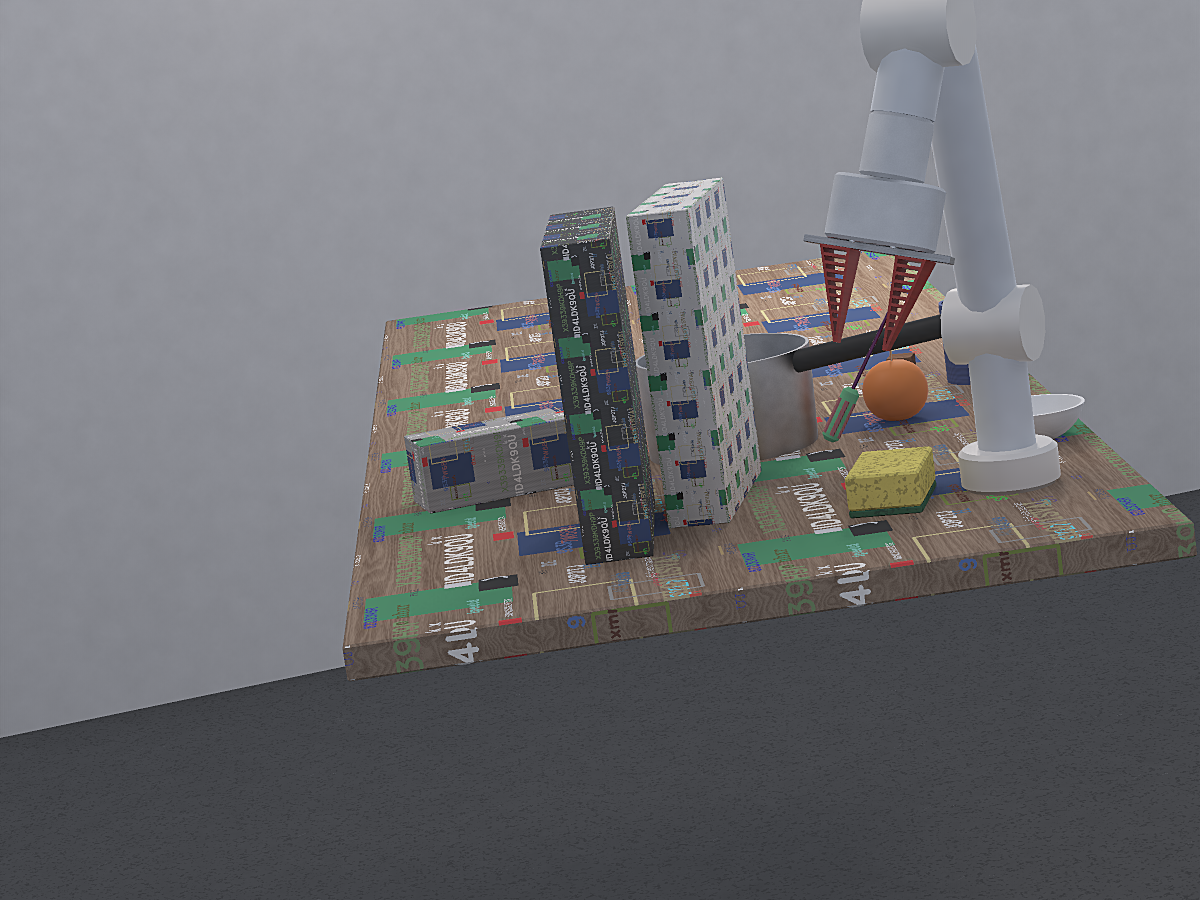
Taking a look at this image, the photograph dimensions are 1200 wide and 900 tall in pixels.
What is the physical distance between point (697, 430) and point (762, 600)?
0.255m

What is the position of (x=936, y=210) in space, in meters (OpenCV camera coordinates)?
(0.258, -0.184, 2.370)

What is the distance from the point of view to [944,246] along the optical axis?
6.181m

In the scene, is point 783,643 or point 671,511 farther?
point 783,643

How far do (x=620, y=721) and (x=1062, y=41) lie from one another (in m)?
1.772

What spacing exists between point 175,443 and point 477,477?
117.93 inches

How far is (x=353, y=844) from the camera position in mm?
4889

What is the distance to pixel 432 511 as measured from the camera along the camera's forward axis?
2895 millimetres

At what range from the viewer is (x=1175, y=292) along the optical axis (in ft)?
20.787

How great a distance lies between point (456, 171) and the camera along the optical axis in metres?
5.885

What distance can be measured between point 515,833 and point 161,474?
1.329 metres

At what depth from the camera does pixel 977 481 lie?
2653 mm

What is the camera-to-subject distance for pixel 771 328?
3644 millimetres

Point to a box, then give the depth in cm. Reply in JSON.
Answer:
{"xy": [489, 460], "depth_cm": 290.3}

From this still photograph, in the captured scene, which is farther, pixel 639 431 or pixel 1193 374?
pixel 1193 374

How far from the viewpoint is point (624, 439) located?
8.481ft

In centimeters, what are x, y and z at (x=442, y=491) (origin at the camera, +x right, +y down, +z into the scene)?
(-14.8, 3.9, 289.4)

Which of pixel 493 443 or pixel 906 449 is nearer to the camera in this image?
pixel 906 449
